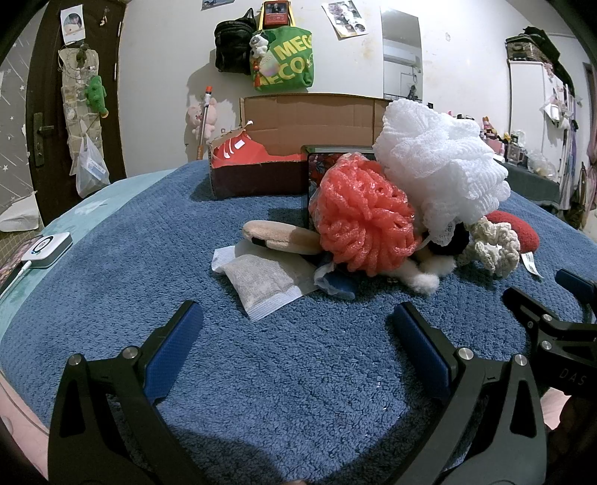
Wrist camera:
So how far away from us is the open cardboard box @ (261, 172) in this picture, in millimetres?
236 mm
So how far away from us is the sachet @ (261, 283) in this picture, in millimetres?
116 mm
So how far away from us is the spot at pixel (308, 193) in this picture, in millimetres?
169 mm
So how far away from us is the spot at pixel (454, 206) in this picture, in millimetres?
96 mm
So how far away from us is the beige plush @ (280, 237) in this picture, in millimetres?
130 mm
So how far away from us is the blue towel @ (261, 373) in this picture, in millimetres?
80 mm
